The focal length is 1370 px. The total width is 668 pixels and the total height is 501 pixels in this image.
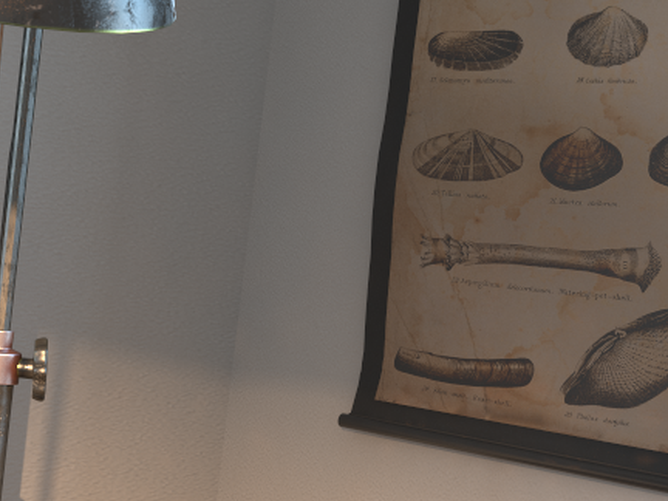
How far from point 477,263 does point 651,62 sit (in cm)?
41

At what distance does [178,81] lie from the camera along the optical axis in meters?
2.37

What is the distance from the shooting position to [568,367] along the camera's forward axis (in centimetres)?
201

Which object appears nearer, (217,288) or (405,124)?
(405,124)

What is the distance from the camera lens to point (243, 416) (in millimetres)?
2478

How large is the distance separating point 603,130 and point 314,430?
0.74 metres

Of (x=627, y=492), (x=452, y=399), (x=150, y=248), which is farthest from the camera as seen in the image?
(x=150, y=248)

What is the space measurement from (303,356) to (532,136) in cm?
59

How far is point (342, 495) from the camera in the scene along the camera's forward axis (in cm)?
231

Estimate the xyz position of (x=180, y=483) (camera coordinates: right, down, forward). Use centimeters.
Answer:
(-27, 41, 243)

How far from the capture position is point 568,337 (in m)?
2.02

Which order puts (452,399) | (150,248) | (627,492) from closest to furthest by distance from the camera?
(627,492) < (452,399) < (150,248)

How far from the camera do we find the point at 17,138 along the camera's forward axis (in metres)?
1.19

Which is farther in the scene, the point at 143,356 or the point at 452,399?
the point at 143,356

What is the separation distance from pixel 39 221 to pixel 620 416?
0.94m

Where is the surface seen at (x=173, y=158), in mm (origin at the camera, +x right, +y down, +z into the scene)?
(-270, -154, 2373)

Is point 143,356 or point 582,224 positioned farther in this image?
point 143,356

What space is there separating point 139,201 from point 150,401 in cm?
34

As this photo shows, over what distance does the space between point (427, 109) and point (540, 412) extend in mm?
530

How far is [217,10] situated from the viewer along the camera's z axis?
7.96 ft

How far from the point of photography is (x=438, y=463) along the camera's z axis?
7.17 feet

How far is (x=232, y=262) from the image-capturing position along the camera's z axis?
8.18ft

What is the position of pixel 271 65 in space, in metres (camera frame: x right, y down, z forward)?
(-0.11, -0.33, 2.52)
